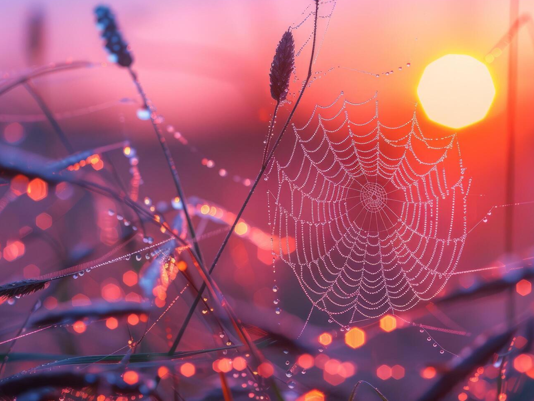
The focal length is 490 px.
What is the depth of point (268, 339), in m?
0.42
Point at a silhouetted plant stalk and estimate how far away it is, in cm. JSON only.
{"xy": [269, 157], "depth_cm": 39.5}
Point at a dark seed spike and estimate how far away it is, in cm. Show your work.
Pixel: (282, 67)
Edge pixels: (276, 100), (288, 30)
Apparent span = sqrt((288 - 276)**2 + (100 - 30)**2) = 71 px
Real span ~ 6.1 cm
Depth = focal length * real span / apparent span = 490 * 6.1 / 71 = 42.1 cm
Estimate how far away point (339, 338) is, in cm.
45.1
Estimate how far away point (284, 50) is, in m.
0.42
